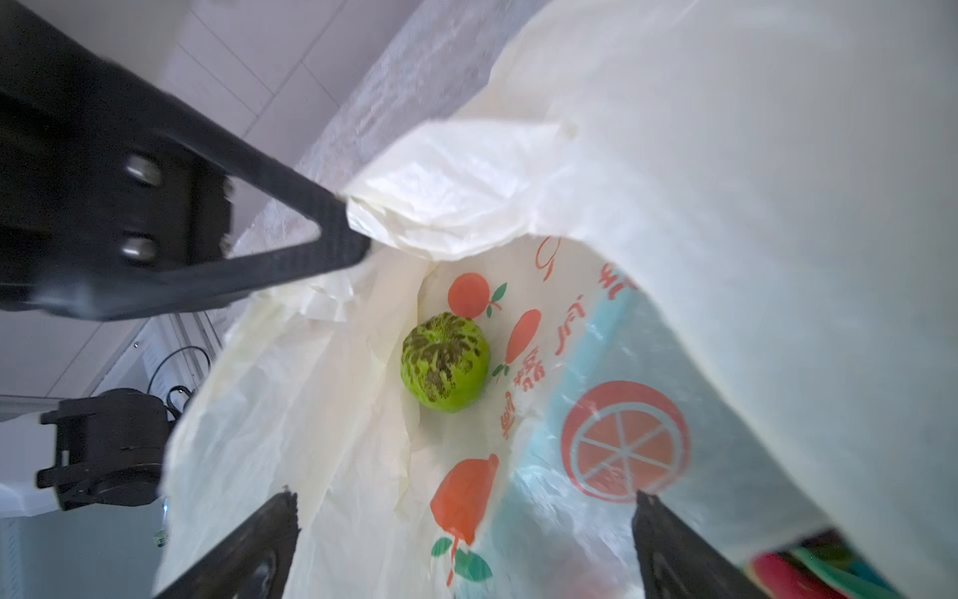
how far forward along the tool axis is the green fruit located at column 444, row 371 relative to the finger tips approx. 0.123 m
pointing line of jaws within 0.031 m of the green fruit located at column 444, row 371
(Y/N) N
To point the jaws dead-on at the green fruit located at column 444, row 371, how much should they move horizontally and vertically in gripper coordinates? left by 0.017 m, down by 0.047 m
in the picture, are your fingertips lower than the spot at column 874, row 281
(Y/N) Y
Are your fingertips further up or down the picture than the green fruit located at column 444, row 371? down
